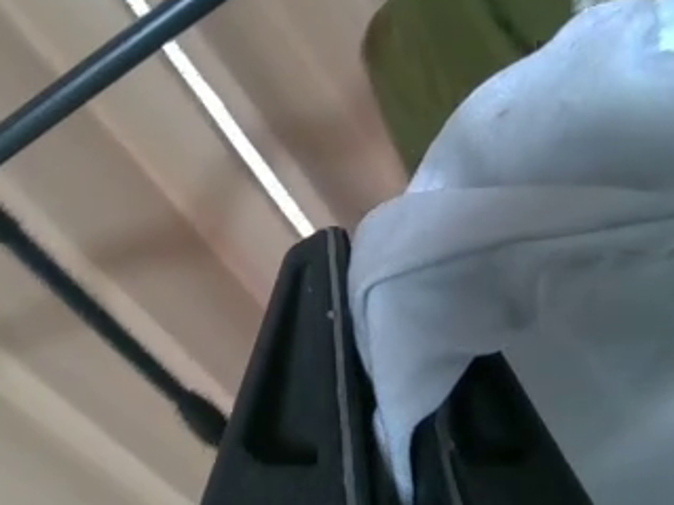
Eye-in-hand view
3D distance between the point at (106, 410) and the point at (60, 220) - 0.272 metres
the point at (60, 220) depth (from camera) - 0.666 metres
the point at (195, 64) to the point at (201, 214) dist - 0.150 metres
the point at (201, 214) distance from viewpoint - 0.685 metres
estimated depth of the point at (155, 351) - 0.772 metres
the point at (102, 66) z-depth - 0.423 metres
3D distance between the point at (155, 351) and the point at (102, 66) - 0.422 metres
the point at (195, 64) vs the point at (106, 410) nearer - the point at (195, 64)
